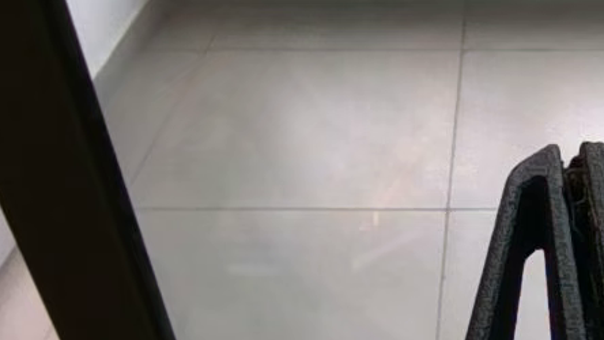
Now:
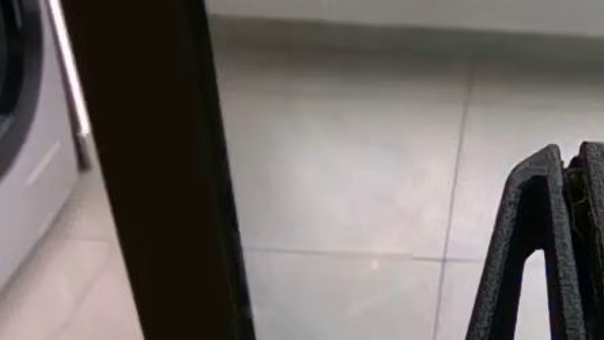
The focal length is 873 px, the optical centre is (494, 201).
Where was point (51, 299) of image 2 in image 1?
hidden
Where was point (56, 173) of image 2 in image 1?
hidden
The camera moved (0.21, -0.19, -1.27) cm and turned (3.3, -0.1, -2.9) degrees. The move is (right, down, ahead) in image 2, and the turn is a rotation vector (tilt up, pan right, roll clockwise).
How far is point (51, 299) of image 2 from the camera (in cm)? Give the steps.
In image 1: hidden, so can't triangulate
Estimated depth ≈ 145.5 cm
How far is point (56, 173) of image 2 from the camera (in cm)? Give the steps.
In image 1: hidden, so can't triangulate
Estimated depth ≈ 158.2 cm
